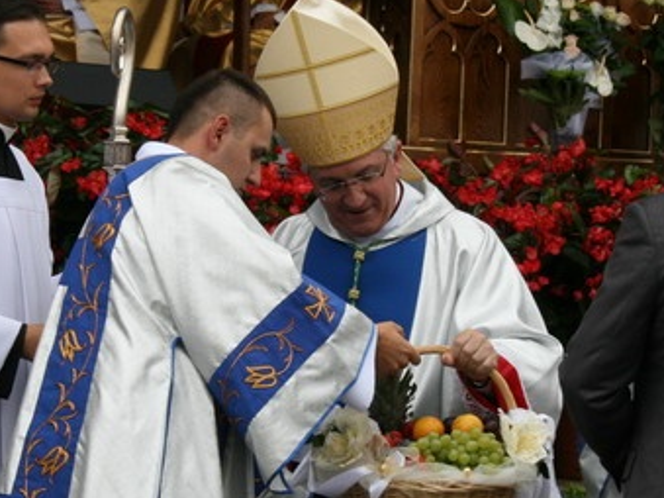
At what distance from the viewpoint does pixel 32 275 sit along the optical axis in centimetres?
563

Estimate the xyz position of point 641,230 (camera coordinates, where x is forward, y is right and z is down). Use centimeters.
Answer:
(499, 60, -4)

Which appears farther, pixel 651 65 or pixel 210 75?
pixel 651 65

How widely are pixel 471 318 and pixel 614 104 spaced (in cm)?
354

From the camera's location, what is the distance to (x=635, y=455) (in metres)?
5.07

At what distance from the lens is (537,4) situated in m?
8.65

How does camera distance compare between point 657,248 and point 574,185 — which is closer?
point 657,248

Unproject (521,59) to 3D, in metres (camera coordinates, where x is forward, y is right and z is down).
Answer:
(8.75, 0.65, -0.65)

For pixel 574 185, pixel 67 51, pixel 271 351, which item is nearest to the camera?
pixel 271 351

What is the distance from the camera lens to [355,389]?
494 centimetres

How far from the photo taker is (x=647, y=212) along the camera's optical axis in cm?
500

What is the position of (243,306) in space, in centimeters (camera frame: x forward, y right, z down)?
(489, -17, 11)

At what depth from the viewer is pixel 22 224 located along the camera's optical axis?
5.60 meters

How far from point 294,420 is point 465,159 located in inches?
145

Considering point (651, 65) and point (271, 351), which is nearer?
point (271, 351)

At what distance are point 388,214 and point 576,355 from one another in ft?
2.70

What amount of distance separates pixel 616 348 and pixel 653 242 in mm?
218

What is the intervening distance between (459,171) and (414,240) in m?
2.58

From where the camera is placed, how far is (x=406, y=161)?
5.95m

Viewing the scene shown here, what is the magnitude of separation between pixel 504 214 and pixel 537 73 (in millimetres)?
1132

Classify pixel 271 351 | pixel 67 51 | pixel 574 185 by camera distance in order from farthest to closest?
1. pixel 67 51
2. pixel 574 185
3. pixel 271 351

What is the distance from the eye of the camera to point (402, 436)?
17.2ft

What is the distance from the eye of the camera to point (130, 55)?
19.6 feet
